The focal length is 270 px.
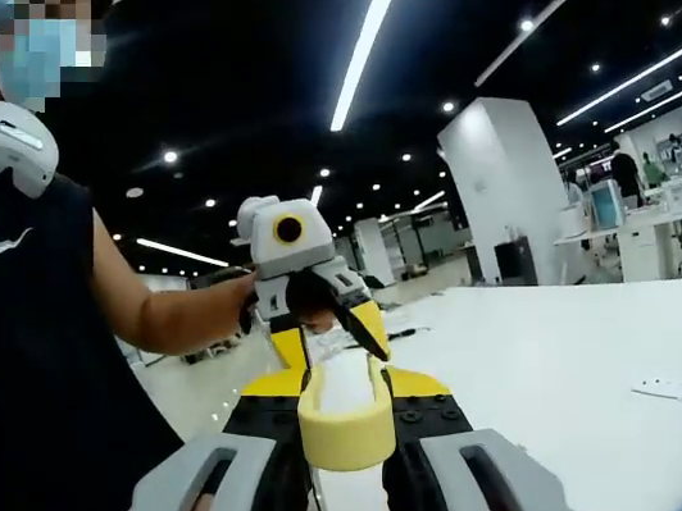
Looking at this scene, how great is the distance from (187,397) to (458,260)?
17.754 feet

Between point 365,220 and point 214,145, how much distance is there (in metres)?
3.63

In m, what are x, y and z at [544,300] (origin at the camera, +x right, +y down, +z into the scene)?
(0.871, 0.198, 0.916)

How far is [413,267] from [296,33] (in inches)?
188.09

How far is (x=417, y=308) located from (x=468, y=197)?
218.8 cm

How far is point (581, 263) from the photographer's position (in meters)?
2.16

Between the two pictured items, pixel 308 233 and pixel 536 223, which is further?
pixel 536 223

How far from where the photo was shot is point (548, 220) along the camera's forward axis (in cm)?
234.3

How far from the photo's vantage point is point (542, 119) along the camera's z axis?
3.31m

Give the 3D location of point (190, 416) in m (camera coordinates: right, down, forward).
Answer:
(-1.820, 1.942, 2.461)

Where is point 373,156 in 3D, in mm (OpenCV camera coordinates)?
(490, -1497, 3905)

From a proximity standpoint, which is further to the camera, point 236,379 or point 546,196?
point 236,379

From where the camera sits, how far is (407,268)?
18.207 feet

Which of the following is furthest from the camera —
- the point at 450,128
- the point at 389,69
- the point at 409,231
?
the point at 409,231

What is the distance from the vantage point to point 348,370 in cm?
99.1

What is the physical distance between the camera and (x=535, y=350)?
23.61 inches

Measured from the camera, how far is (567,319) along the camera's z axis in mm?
656

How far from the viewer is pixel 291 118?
2.62 metres

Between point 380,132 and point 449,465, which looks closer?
point 449,465

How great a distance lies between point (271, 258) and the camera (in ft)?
0.78

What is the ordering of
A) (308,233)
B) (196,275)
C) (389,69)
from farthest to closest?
(196,275) → (389,69) → (308,233)

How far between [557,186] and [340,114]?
105.70 inches

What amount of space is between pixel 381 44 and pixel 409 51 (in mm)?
309
